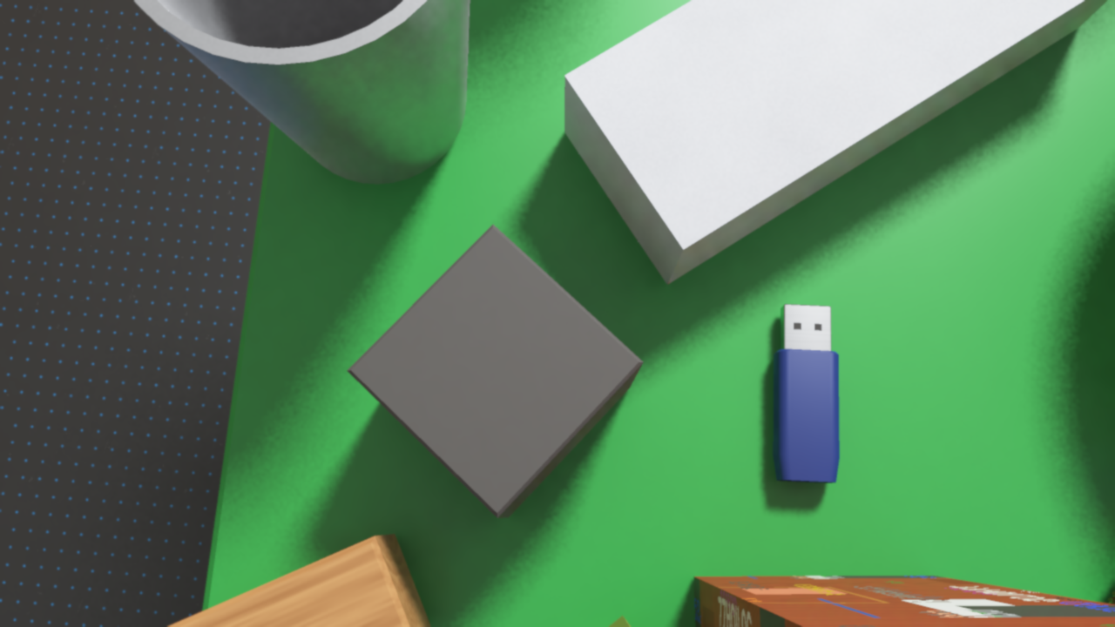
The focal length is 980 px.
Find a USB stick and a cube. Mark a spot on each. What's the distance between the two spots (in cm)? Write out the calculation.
USB stick: pixel (806, 397), depth ≈ 24.4 cm
Cube: pixel (497, 372), depth ≈ 20.9 cm
Offset in the image plane ≈ 7.5 cm
Depth offset = 24.4 − 20.9 = 3.5 cm
Straight-line distance = √(offset in the image plane² + depth offset²) = √(7.5² + 3.5²) = 8.3 cm
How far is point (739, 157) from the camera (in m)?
0.229
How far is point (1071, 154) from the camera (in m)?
0.266
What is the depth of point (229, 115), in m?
1.094
